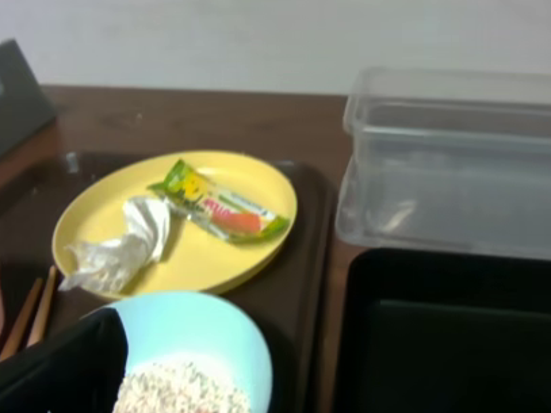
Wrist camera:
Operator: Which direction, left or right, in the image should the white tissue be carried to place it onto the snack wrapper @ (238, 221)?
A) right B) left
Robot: A
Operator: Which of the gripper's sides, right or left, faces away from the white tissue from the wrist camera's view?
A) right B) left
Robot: A
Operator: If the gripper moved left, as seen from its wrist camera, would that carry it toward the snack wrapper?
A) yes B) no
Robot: A
